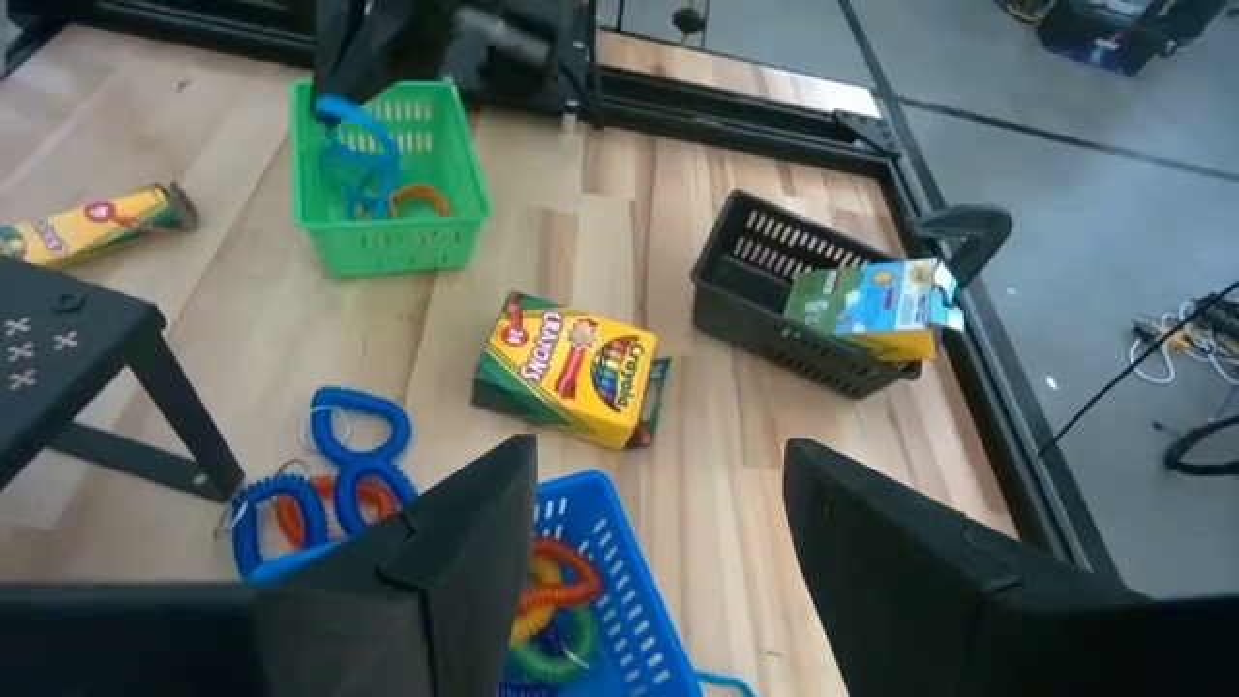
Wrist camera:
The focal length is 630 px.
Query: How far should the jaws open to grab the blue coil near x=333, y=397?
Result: about 51 mm
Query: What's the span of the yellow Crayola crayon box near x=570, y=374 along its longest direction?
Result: about 110 mm
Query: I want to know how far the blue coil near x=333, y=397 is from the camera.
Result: about 344 mm
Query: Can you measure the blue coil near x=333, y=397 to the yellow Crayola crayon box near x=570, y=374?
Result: about 131 mm
